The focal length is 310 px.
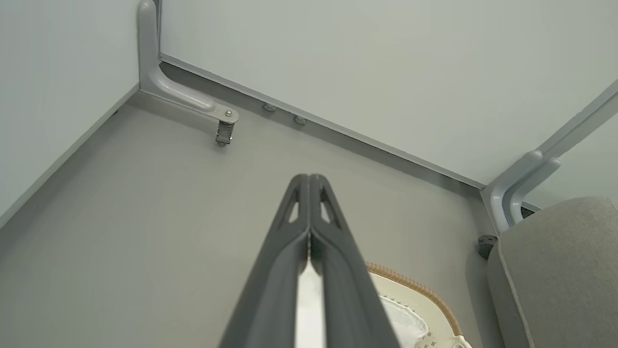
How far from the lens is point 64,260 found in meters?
0.43

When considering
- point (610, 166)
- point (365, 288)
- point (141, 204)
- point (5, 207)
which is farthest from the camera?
point (610, 166)

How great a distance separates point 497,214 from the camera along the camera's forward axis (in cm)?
80.5

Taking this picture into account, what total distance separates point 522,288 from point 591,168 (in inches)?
17.86

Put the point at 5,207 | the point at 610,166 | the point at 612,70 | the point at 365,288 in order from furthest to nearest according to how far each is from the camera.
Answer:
the point at 610,166
the point at 612,70
the point at 5,207
the point at 365,288

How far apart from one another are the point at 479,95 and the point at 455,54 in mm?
117

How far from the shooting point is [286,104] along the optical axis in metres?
0.74

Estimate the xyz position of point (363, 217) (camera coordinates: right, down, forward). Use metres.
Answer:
(0.128, 0.101, 0.709)

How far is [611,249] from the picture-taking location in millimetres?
465

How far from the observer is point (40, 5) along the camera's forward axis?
0.30 meters

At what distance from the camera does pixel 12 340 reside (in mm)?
353

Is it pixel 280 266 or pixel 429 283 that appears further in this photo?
pixel 429 283

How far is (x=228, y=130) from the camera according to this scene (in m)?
0.65

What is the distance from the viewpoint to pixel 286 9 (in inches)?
23.08

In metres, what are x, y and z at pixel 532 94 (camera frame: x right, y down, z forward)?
(0.483, -0.173, 0.655)

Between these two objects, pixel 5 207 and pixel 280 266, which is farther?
pixel 5 207

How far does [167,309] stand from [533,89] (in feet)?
2.67

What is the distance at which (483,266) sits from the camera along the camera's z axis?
76.1 cm

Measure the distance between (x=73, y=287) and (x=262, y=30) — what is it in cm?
55.5

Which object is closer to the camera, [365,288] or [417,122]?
[365,288]

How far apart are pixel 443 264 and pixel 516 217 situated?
29.1cm

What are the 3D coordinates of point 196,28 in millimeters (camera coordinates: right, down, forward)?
(-238, -309, 631)

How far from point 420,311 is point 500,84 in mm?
496
